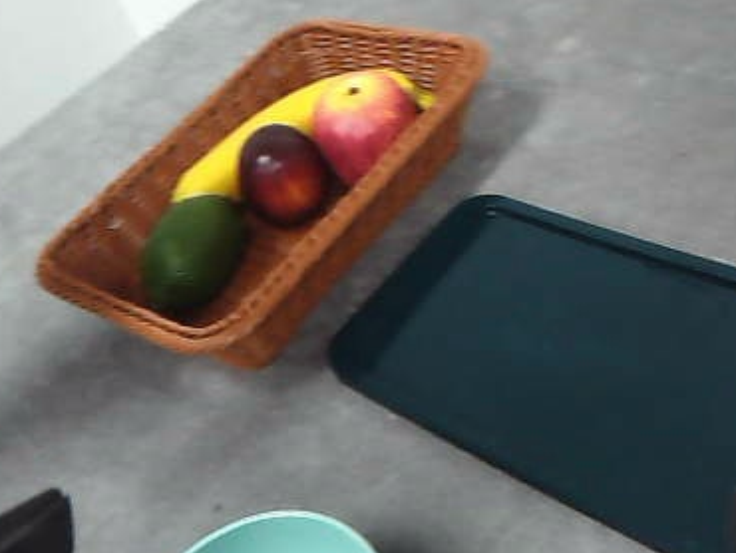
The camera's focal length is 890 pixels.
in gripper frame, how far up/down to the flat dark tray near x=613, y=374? It's 13.1 centimeters down in the gripper's frame.
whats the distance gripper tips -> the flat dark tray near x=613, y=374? I'd put it at 35.4 centimeters.
